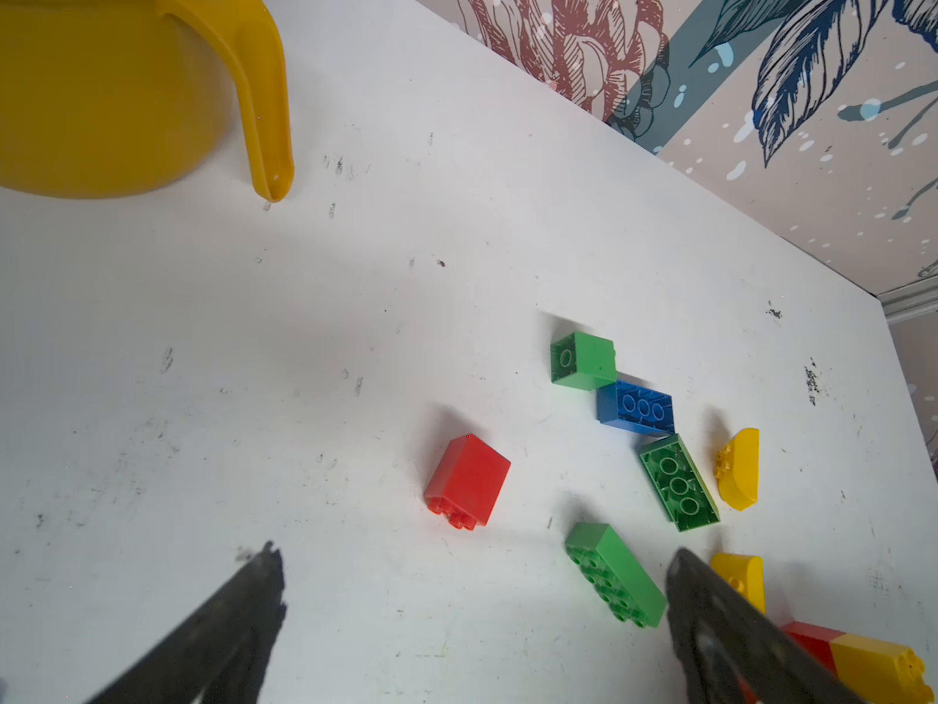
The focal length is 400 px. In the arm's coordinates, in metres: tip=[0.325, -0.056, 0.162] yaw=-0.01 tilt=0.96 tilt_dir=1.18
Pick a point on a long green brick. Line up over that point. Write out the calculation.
Long green brick: pixel (615, 574)
Where the gripper would land: (347, 542)
Gap right in the image ≈ 0.162 m
Gap up in the image ≈ -0.020 m
Image right, in the arm's axes = (cos(yaw), sin(yaw)) = (cos(-0.01), sin(-0.01)) = (1.000, -0.010)
Image up, in the arm's axes = (-sin(yaw), cos(yaw)) = (0.010, 1.000)
Move = gap right × image right + gap up × image up = 0.162 × (1.000, -0.010) + (-0.020) × (0.010, 1.000) = (0.162, -0.022) m
New position = tip + move = (0.325, -0.056) + (0.162, -0.022) = (0.487, -0.078) m
Length of the move = √(0.162² + (-0.022)²) = 0.163 m
Lined up to begin with (within 0.02 m)? 0.163 ≥ 0.02, so no
